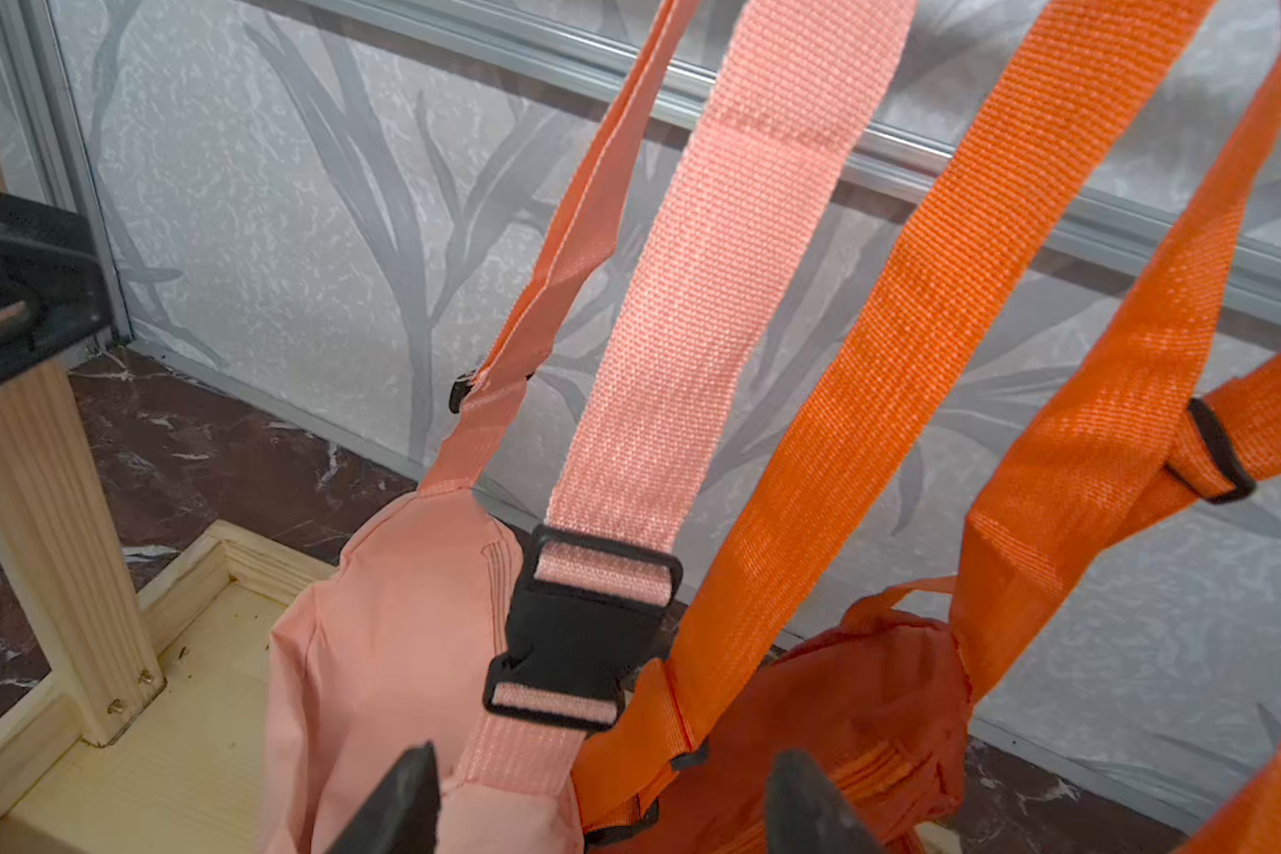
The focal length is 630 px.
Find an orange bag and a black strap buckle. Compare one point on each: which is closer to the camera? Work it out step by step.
Orange bag: at (818, 724), depth ≈ 35.6 cm
Black strap buckle: at (575, 637), depth ≈ 17.7 cm
Comparison: 17.7 < 35.6
Closer to the camera: black strap buckle
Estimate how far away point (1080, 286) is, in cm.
39.2
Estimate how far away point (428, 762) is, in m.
0.09
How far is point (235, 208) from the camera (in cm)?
59.2
